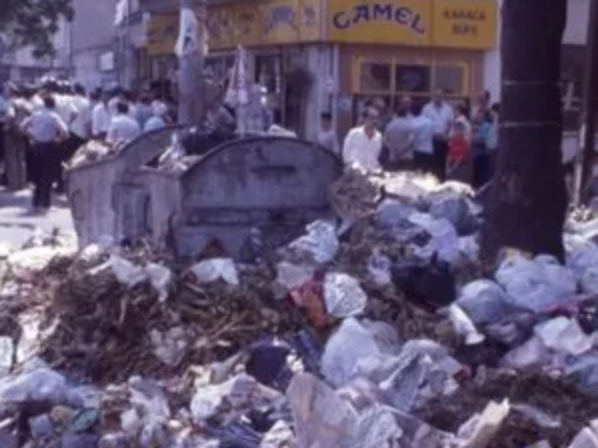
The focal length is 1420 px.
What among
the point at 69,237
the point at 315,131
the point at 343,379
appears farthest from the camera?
the point at 315,131

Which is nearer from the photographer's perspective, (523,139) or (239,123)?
(523,139)

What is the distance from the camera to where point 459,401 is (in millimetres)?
6942

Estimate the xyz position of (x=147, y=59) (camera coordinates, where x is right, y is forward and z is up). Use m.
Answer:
(-4.66, 44.23, 5.06)

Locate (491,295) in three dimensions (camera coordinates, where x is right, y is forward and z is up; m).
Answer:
(1.13, 8.31, -0.42)

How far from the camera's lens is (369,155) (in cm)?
1781

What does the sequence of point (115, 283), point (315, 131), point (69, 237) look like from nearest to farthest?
point (115, 283) → point (69, 237) → point (315, 131)

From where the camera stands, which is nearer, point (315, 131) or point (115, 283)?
point (115, 283)

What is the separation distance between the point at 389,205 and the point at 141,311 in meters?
2.60

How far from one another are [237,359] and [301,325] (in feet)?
2.13

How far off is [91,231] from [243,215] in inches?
120

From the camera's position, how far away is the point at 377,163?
1886cm

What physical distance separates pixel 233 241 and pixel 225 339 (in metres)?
2.34

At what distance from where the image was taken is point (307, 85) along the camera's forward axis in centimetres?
2866

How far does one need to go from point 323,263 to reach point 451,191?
261cm

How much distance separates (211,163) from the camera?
1048cm

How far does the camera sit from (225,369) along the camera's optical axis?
784 centimetres

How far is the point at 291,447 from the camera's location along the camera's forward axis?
5.81 metres

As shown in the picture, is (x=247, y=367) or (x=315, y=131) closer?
(x=247, y=367)

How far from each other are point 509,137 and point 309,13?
18794 mm

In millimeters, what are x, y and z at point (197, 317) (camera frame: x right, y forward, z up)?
(-610, 8533, -558)

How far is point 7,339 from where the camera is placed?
9299 mm

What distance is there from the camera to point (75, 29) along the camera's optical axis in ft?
201
